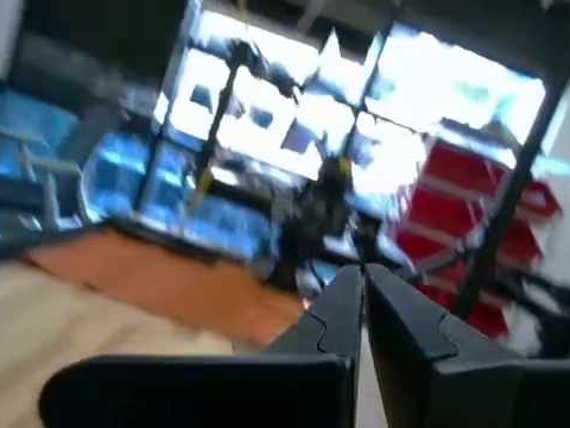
the spot at (x=293, y=52) z distance from camera: 8.1 feet
lens-to-spot at (x=368, y=85) distance: 8.7 feet
the spot at (x=375, y=189) depth estimate: 8.9 feet
the spot at (x=501, y=150) range from camera: 8.5 feet
distance camera to the spot at (x=222, y=38): 8.7 feet
